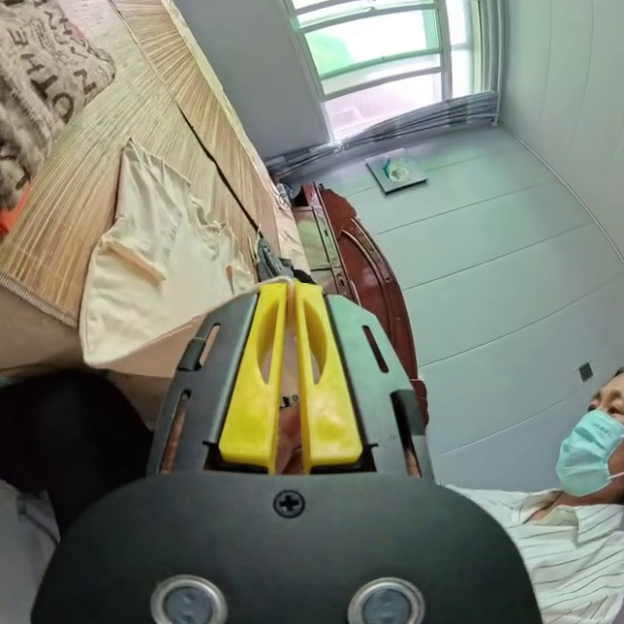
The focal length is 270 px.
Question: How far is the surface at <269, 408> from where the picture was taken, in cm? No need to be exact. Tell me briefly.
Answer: Seen from the camera, the surface at <269, 408> lies at a depth of 7 centimeters.

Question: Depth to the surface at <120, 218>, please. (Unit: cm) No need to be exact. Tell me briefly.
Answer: From the viewpoint of this photo, the surface at <120, 218> is 37 centimeters away.

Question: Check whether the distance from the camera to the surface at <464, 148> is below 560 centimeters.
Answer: Yes

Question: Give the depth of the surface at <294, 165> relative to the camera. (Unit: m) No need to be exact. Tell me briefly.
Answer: From where the picture was taken, the surface at <294, 165> is about 2.62 meters away.

